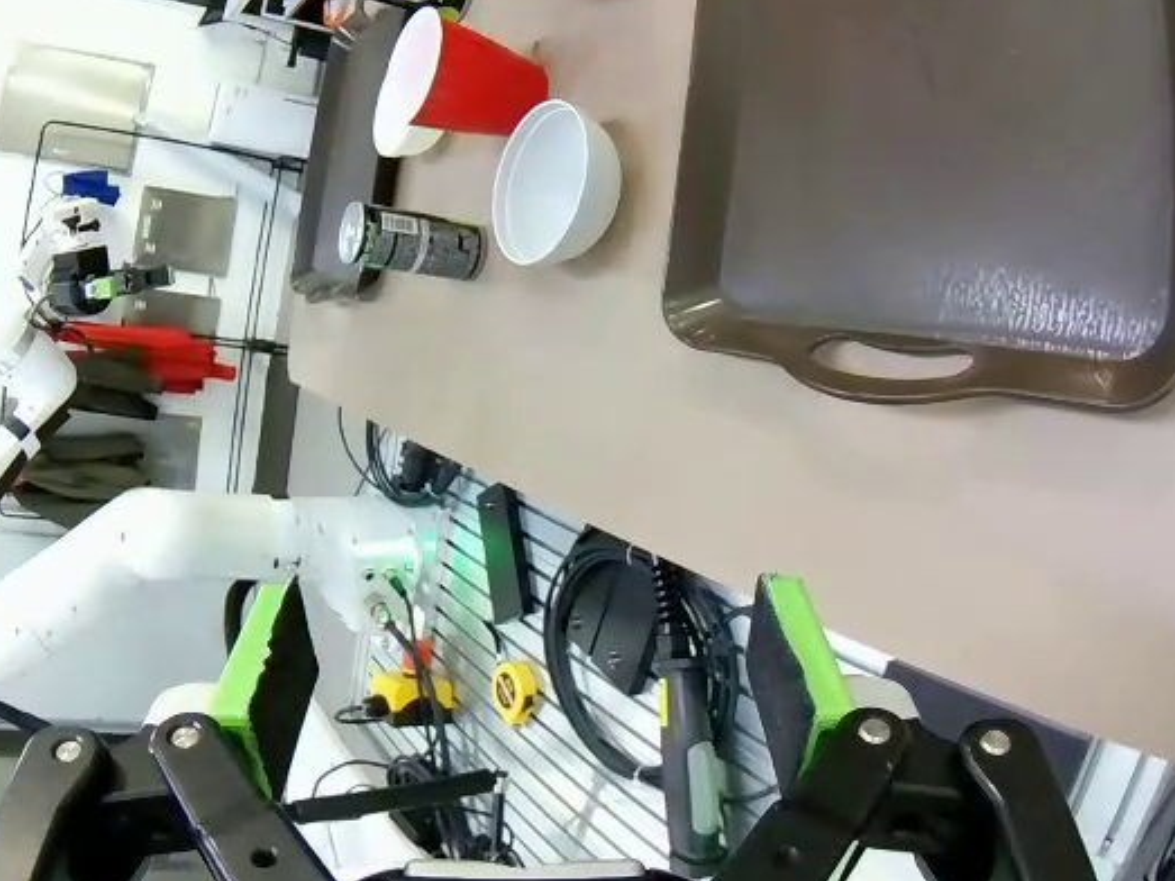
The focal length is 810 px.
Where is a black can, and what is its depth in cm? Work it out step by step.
Location: (380, 239)
Opposite edges: (339, 231), (483, 257)
Span in pixels = √((483 − 339)² + (257 − 231)²) = 146 px
Physical span ≈ 12.2 cm
Distance from the camera = focal length × physical span ÷ span in pixels = 810 × 12.2 ÷ 146 = 67.7 cm
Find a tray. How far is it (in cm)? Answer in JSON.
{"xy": [944, 156], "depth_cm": 32.3}
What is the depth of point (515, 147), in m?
0.570
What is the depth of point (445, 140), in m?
0.773
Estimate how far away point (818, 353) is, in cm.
37.8
